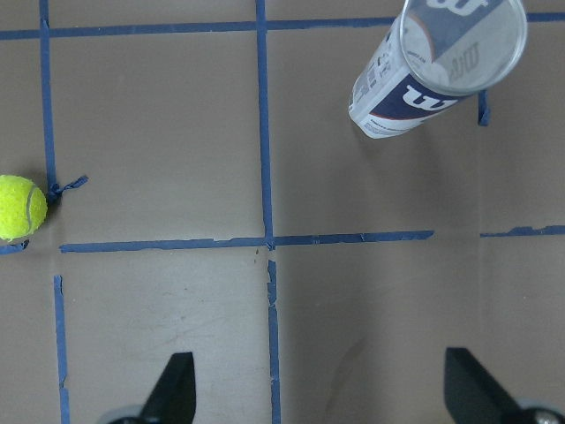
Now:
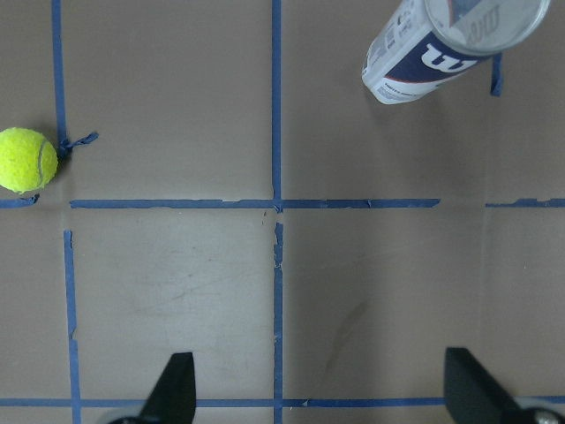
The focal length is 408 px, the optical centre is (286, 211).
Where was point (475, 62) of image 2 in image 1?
[456, 101]
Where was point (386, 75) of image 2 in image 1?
[371, 112]
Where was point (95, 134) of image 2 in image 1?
[85, 178]
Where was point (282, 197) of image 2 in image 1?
[274, 234]
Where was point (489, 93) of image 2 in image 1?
[477, 123]
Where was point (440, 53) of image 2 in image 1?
[421, 94]
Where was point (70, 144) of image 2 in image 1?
[59, 189]
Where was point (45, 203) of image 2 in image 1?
[35, 248]
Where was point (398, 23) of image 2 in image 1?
[378, 64]
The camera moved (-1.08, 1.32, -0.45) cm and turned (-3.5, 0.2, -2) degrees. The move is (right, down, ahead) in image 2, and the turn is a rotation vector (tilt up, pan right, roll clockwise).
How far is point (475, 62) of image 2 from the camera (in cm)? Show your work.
Same point in image 1: (456, 101)
Lens distortion: small
Corrected for the turn = (456, 101) rotated by (3.5, -0.2, 2) degrees = (462, 80)
Disparity in y = 80 - 62 = 18 px
Pixels from centre = 80 - 211 = -131 px
Depth = (focal length * move down - pixels from centre * move ahead) / disparity = (408 * 1.32 - (-131) * (-0.45)) / 18 = (538.56 - 58.95) / 18 = 479.61 / 18 = 26.6 cm
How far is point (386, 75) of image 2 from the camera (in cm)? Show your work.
Same point in image 1: (371, 112)
Lens distortion: small
Corrected for the turn = (371, 112) rotated by (3.5, -0.2, 2) degrees = (375, 88)
Disparity in y = 88 - 75 = 13 px
Pixels from centre = 88 - 211 = -123 px
Depth = (focal length * move down - pixels from centre * move ahead) / disparity = (408 * 1.32 - (-123) * (-0.45)) / 13 = (538.56 - 55.35) / 13 = 483.21 / 13 = 37.2 cm
